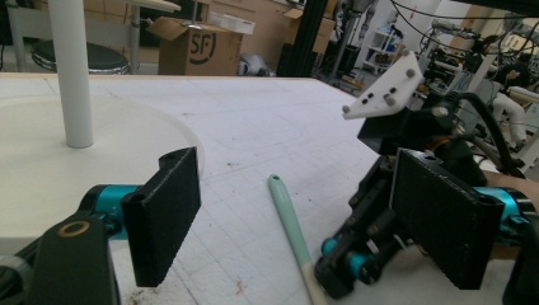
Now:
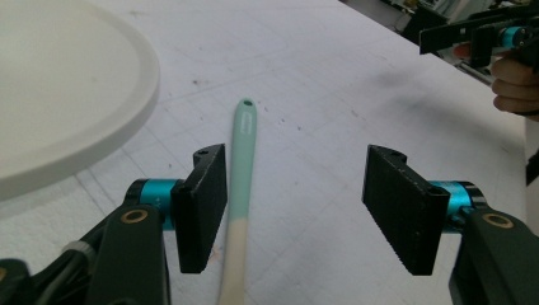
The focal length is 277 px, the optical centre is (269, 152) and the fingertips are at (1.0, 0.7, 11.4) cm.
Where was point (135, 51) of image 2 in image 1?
[187, 142]
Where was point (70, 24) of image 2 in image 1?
[143, 125]
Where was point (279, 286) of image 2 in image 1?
out of view
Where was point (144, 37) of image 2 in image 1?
[193, 132]
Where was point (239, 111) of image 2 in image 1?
[273, 183]
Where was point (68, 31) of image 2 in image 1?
[141, 129]
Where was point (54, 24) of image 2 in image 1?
[132, 125]
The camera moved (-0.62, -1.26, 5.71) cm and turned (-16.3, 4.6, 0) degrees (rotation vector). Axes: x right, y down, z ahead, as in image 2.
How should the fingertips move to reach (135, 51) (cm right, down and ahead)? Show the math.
Same point in image 1: (187, 142)
Lens distortion: small
With the camera's turn undone = (187, 142) rotated by (16.3, -4.6, 0) degrees = (157, 58)
Disparity in x = 157 - 135 = 22 px
Pixels from centre = 157 - 269 = -112 px
Depth = (focal length * move right - pixels from centre * move ahead) / disparity = (277 * (-0.62) - (-112) * 5.71) / 22 = (-171.74 - (-639.52)) / 22 = 467.78 / 22 = 21.3 cm
Right of the camera = (x - centre x) * depth / focal length = (135 - 269) * 21.3 / 277 = -10.3 cm
Down from the camera = (y - centre y) * depth / focal length = (51 - 152) * 21.3 / 277 = -7.8 cm
Offset = (right, down, depth) - fingertips = (-10.3, -7.8, 21.3) - (1.0, 0.7, 11.4) = (-11.3, -8.5, 9.9) cm
Between the fingers? no
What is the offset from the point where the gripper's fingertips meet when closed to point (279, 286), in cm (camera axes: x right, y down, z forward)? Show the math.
Same point in image 1: out of view, so can't triangulate
Estimated depth ~ 12.7 cm
Right of the camera = (x - centre x) * depth / focal length = (279 - 269) * 12.7 / 277 = 0.5 cm
Down from the camera = (y - centre y) * depth / focal length = (286 - 152) * 12.7 / 277 = 6.1 cm
Offset = (right, down, depth) - fingertips = (0.5, 6.1, 12.7) - (1.0, 0.7, 11.4) = (-0.5, 5.4, 1.3) cm
Between the fingers? no
